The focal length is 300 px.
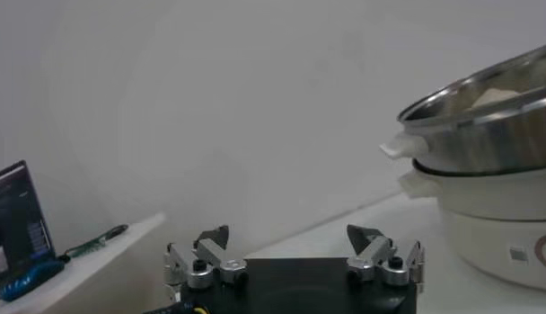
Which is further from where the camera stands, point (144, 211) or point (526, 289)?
point (144, 211)

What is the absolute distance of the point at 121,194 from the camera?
79.4 cm

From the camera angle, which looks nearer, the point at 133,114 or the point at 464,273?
the point at 464,273

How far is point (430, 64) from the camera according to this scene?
2.220 ft

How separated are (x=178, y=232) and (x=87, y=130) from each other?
35.9 cm

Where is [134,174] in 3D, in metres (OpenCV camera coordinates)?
(-0.369, 0.046, 0.780)

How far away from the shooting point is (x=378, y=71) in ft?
2.262

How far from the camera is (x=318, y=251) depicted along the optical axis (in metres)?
0.621

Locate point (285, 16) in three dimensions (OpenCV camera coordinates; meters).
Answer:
(0.028, -0.326, 0.689)

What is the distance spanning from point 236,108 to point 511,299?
607 millimetres

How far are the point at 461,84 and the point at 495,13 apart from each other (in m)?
0.312

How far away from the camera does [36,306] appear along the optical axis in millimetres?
382

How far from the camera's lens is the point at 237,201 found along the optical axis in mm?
767

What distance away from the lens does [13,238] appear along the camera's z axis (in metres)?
0.669

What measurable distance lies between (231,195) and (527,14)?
789 mm

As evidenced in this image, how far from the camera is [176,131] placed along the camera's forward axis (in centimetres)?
75.1

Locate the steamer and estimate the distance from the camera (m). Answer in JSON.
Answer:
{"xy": [486, 128], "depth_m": 0.283}

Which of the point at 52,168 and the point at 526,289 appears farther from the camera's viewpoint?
the point at 52,168
